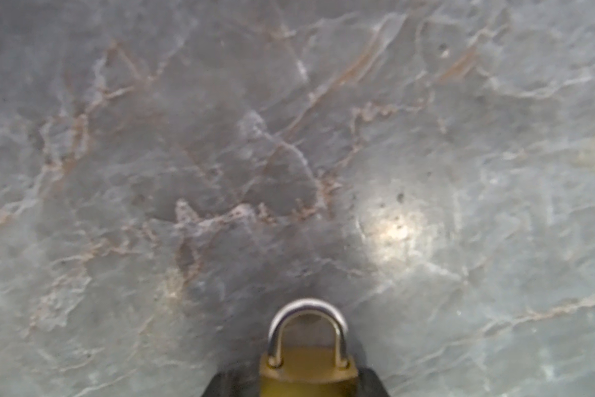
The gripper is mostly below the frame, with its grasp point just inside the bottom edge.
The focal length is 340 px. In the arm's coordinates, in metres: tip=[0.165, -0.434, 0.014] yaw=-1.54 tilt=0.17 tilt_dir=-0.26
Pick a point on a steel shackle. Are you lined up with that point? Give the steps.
Steel shackle: at (305, 306)
Spot straight below the gripper: (284, 396)
Offset right in the image ~ 0.007 m
Offset up in the image ~ 0.025 m
Image right, in the arm's axes = (cos(yaw), sin(yaw)) = (cos(-1.54), sin(-1.54)) = (0.031, -1.000)
Image up, in the arm's axes = (-sin(yaw), cos(yaw)) = (1.000, 0.031)
Move = offset right * image right + offset up * image up = 0.007 * (0.031, -1.000) + 0.025 * (1.000, 0.031) = (0.025, -0.006) m
Target = tip + move = (0.165, -0.434) + (0.025, -0.006) = (0.190, -0.440) m
Distance to move = sqrt(0.025**2 + (-0.006)**2) = 0.026 m
Lined up (within 0.02 m)? 0.026 >= 0.02, so no
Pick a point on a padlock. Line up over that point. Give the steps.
Padlock: at (309, 376)
Spot straight below the gripper: (284, 396)
Offset right in the image ~ 0.006 m
Offset up in the image ~ 0.010 m
Image right, in the arm's axes = (cos(yaw), sin(yaw)) = (cos(-1.54), sin(-1.54)) = (0.031, -1.000)
Image up, in the arm's axes = (-sin(yaw), cos(yaw)) = (1.000, 0.031)
Move = offset right * image right + offset up * image up = 0.006 * (0.031, -1.000) + 0.010 * (1.000, 0.031) = (0.010, -0.006) m
Target = tip + move = (0.165, -0.434) + (0.010, -0.006) = (0.175, -0.440) m
Distance to move = sqrt(0.010**2 + (-0.006)**2) = 0.012 m
Lined up to begin with (within 0.02 m)? 0.012 < 0.02, so yes
